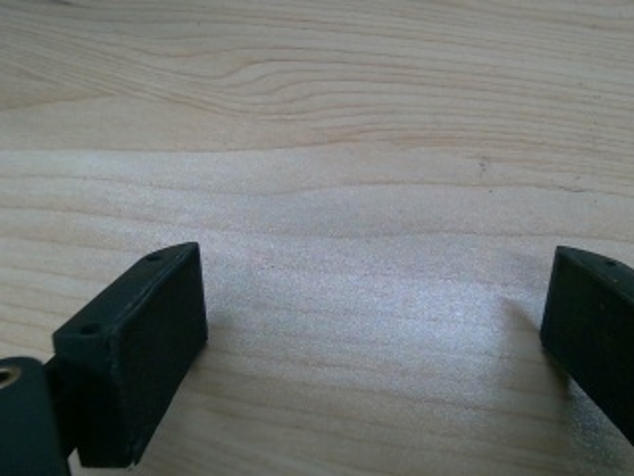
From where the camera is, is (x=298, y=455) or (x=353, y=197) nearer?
(x=298, y=455)

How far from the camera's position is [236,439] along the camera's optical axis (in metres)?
0.091

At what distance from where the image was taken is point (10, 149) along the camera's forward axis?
0.132m

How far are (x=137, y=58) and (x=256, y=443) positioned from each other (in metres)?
0.130

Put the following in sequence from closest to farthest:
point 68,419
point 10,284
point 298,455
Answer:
point 68,419 → point 298,455 → point 10,284

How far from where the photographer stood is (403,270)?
0.354ft

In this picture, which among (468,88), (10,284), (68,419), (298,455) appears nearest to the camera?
(68,419)

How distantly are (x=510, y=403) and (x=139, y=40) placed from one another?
0.162 metres

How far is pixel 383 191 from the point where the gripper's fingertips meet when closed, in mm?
22

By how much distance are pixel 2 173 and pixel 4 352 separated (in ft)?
0.180

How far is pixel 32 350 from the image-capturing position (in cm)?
10.2

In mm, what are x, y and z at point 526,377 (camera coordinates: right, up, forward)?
(47, -31, 94)

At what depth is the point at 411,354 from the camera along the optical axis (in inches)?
3.85

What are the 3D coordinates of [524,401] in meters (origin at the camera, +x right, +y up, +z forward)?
(0.045, -0.036, 0.092)

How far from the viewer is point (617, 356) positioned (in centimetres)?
6.6

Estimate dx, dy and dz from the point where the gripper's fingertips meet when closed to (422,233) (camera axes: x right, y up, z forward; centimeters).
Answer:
(1.4, 0.8, 0.1)

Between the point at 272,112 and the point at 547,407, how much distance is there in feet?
0.359

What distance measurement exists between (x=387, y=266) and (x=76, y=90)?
11.7 cm

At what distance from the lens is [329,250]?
11.2 cm

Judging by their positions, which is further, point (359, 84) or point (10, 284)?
point (359, 84)

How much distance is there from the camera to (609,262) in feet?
0.246

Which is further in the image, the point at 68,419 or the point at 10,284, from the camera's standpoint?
the point at 10,284

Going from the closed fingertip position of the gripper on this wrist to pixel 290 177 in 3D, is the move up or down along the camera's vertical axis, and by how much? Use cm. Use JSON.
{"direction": "up", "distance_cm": 2.4}

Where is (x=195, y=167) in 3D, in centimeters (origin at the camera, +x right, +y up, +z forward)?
(-3.5, 2.0, 12.6)

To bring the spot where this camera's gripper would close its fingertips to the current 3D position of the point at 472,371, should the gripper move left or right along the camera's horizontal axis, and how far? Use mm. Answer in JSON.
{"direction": "right", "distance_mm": 21}

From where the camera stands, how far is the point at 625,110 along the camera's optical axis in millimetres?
132

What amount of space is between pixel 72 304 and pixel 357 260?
71mm
